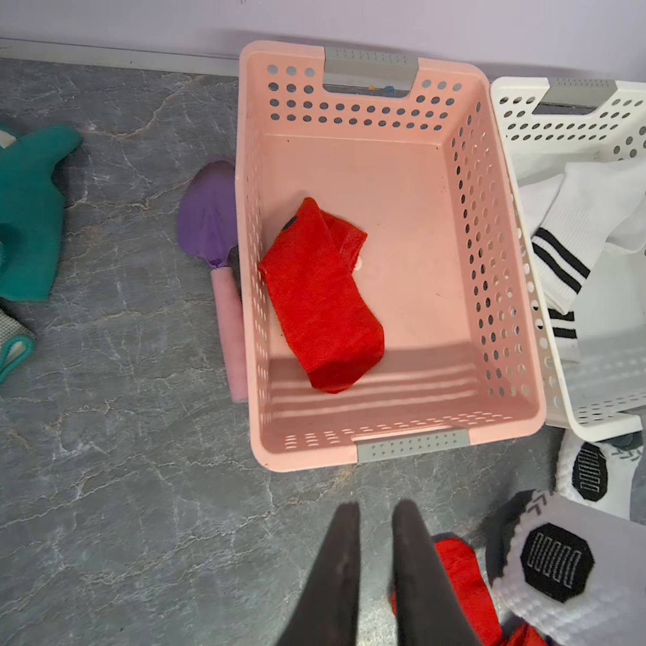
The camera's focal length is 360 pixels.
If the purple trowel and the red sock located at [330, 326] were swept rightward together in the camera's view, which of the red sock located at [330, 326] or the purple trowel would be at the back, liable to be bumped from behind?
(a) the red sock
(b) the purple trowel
b
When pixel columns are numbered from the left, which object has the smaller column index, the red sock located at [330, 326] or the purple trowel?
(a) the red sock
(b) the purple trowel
b
